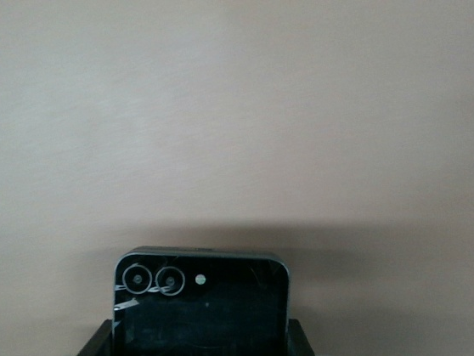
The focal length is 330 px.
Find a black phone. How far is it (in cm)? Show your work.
Pixel: (200, 313)
Edges: (113, 327), (286, 327)
Size in the image = 286 − 113 = 173 px
Actual size ≈ 6.9 cm
Distance = focal length × actual size / size in the image = 330 × 6.9 / 173 = 13.2 cm
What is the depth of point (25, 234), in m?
0.17
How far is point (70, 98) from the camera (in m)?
0.16
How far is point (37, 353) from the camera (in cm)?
17.3
